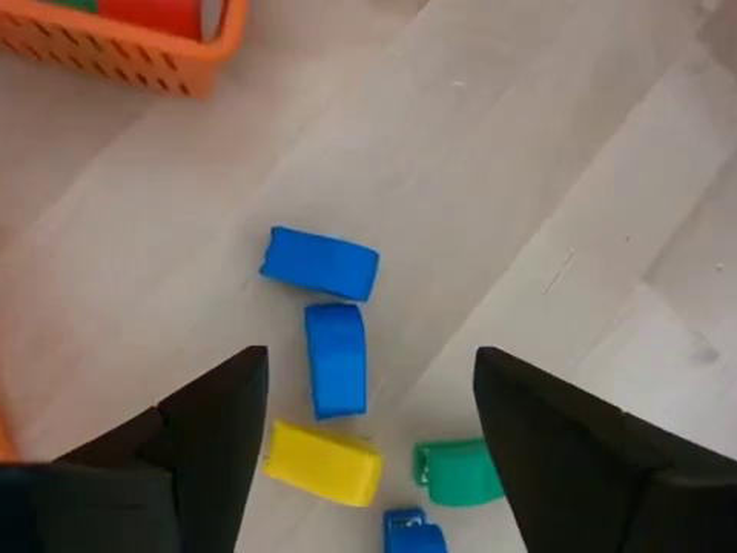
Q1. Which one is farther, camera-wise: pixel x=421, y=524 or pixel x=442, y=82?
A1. pixel x=442, y=82

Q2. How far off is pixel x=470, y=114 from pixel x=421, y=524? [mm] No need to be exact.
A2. about 158 mm

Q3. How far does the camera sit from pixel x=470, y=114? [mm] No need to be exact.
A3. about 206 mm

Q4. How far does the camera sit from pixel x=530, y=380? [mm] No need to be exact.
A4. about 89 mm

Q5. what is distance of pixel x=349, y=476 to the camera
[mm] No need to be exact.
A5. about 162 mm

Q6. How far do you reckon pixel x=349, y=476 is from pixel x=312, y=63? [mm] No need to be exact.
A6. about 152 mm

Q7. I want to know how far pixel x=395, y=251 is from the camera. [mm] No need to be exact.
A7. about 194 mm

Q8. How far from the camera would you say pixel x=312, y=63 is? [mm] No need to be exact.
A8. about 192 mm

